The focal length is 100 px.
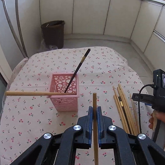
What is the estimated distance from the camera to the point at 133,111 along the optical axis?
29.0 cm

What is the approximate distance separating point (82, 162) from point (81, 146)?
0.678 feet

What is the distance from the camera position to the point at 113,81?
37.5 cm

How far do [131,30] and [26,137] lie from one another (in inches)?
57.87

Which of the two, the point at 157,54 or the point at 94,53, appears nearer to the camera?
the point at 94,53

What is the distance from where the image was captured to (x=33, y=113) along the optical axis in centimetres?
28.1

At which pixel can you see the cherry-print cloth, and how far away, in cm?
(36, 124), 25.8 cm

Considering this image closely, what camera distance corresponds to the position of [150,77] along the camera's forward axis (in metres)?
0.781

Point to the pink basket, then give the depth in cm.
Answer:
(66, 104), 24.4 cm

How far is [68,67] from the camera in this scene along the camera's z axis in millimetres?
411

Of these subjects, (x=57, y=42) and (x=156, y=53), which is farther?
(x=57, y=42)

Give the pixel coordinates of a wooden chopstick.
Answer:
(95,133)

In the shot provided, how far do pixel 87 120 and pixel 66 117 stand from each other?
0.669 feet

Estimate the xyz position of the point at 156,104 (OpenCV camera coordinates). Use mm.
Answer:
(157, 46, 155)

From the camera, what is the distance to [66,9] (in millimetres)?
842

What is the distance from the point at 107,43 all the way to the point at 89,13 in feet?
1.534

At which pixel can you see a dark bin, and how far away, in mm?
[53,34], 825 mm

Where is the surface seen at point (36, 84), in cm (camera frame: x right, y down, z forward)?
(-18.8, 0.7, 36.0)

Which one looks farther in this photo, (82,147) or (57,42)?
(57,42)

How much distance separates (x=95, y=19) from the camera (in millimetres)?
953

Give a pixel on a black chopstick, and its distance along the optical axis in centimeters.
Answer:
(77, 71), 24.7 centimeters

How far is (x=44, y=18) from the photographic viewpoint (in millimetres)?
893
